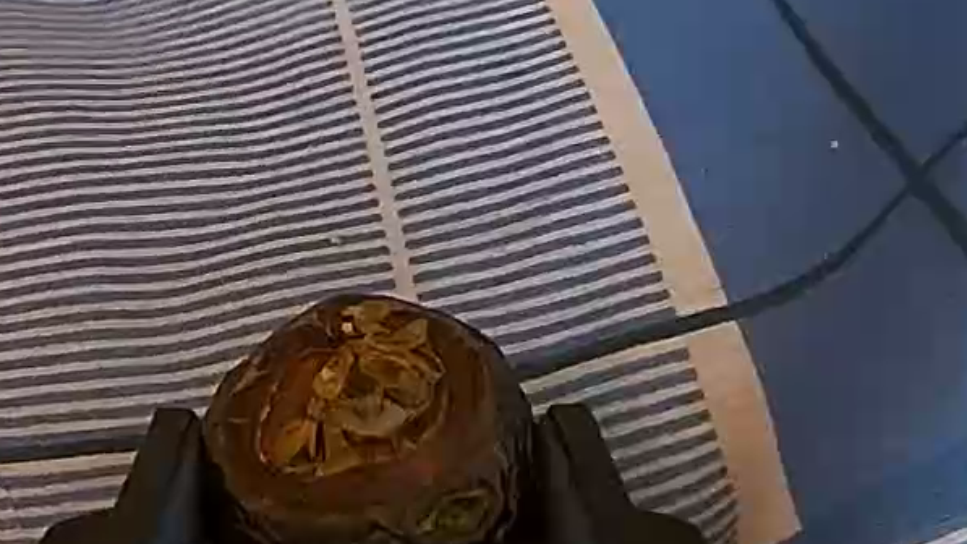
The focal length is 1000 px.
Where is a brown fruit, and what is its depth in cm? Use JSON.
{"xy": [368, 465], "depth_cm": 10.3}
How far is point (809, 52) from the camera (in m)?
0.158
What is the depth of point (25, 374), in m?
0.145
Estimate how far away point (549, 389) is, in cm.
13.0
